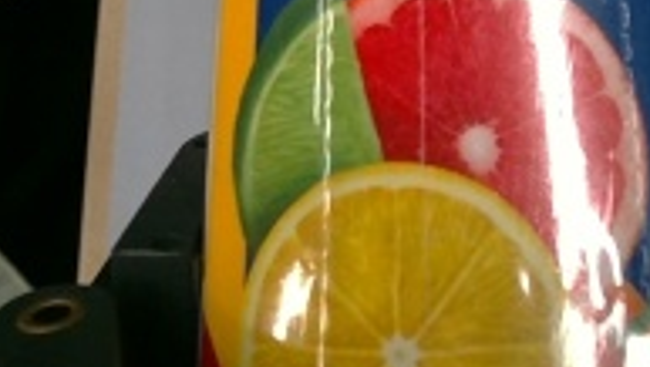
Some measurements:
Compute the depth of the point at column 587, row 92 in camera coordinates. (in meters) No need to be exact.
0.07 m
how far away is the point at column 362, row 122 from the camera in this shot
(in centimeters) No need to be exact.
7 cm
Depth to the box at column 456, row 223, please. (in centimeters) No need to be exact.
7 cm
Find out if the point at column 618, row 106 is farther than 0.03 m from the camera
yes
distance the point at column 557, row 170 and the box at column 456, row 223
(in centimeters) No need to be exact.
1 cm
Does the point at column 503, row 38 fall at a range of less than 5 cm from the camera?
no
